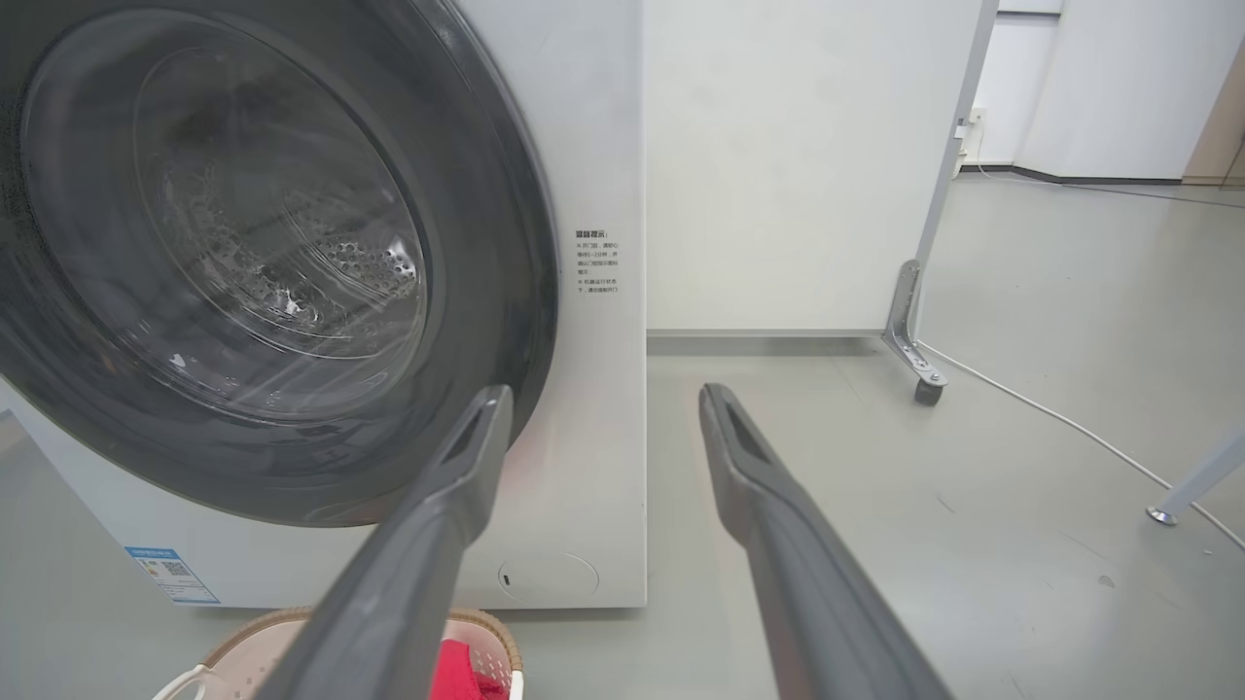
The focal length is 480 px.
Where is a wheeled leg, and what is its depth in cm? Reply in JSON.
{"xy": [897, 338], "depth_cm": 105.7}
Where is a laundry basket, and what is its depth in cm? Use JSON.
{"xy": [239, 662], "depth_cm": 42.3}
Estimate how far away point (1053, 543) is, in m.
0.650
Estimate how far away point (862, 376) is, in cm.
106.5
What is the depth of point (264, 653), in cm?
43.4
